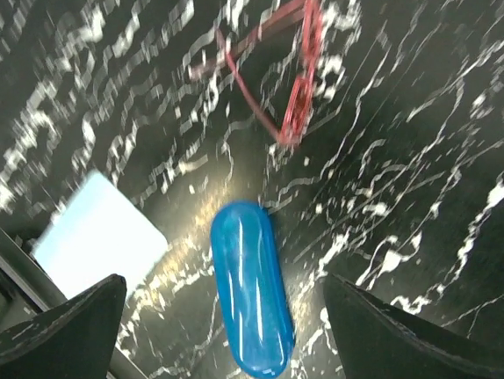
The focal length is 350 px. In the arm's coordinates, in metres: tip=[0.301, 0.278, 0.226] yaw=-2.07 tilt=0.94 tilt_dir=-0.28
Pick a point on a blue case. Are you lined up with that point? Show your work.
Blue case: at (256, 318)
Where the gripper would land if it went straight down: (286, 208)
Error right in the picture ≈ -0.022 m
Error up in the picture ≈ -0.097 m
Picture right, in the arm's axes = (cos(yaw), sin(yaw)) = (cos(-2.07), sin(-2.07)) = (-0.479, -0.878)
Picture up, in the arm's axes = (-sin(yaw), cos(yaw)) = (0.878, -0.479)
Move = error right · picture right + error up · picture up = -0.022 · (-0.479, -0.878) + (-0.097) · (0.878, -0.479) = (-0.075, 0.066) m
Target = tip + move = (0.301, 0.278) + (-0.075, 0.066) = (0.226, 0.344) m
Length of the move = √((-0.075)² + 0.066²) = 0.100 m
Lined up (within 0.02 m)? 0.100 ≥ 0.02, so no
